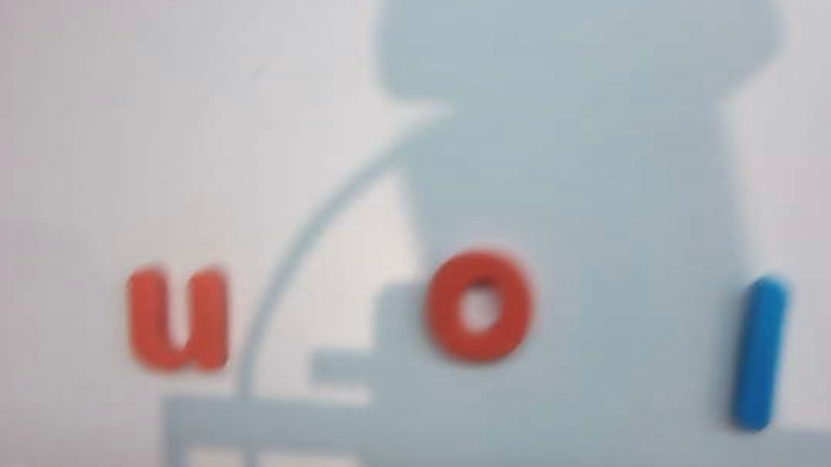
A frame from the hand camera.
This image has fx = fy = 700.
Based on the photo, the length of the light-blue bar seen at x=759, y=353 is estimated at 3.4 cm.
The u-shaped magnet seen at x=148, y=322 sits 16.6 cm from the camera.
